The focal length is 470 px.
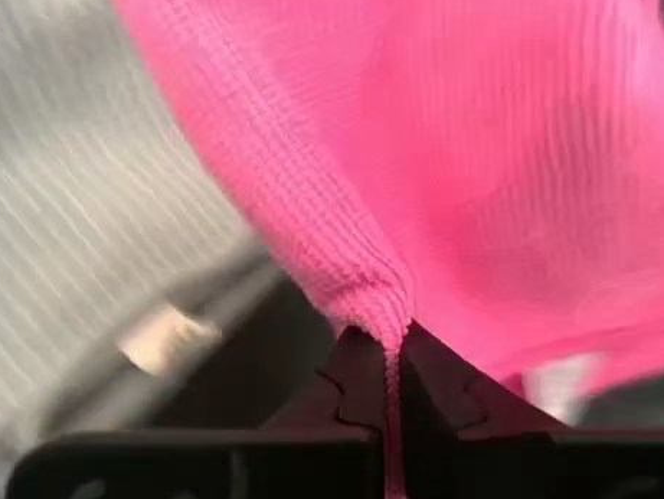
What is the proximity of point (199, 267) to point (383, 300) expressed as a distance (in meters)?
0.136

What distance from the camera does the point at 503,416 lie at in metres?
0.060

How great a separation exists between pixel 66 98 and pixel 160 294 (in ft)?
0.288

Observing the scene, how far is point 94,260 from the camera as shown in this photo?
7.54 inches

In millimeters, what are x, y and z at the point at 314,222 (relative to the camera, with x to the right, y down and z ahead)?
(-4, -5, 97)

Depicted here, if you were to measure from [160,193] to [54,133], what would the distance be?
0.152 ft

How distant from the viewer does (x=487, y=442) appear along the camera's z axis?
0.049 metres

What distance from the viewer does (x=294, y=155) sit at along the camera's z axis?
0.100m

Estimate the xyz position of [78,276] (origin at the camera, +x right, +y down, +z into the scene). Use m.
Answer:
(-0.102, 0.011, 0.188)

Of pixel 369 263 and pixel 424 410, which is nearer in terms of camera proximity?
pixel 424 410

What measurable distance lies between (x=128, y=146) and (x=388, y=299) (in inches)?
6.25

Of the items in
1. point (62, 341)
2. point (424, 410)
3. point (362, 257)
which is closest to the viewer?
point (424, 410)

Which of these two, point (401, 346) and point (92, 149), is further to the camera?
point (92, 149)

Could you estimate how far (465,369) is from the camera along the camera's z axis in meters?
0.074

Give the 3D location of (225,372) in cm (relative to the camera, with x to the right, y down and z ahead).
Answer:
(-5.4, 6.2, 23.5)

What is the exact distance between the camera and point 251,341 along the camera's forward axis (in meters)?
0.246

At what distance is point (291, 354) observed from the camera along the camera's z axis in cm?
25.1

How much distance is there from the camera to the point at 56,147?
0.189 meters

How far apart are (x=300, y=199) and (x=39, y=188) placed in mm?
141

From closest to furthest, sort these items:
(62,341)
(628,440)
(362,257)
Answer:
1. (628,440)
2. (362,257)
3. (62,341)

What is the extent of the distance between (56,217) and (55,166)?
0.068 feet

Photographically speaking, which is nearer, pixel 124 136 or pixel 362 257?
pixel 362 257

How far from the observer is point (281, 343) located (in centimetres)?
25.1
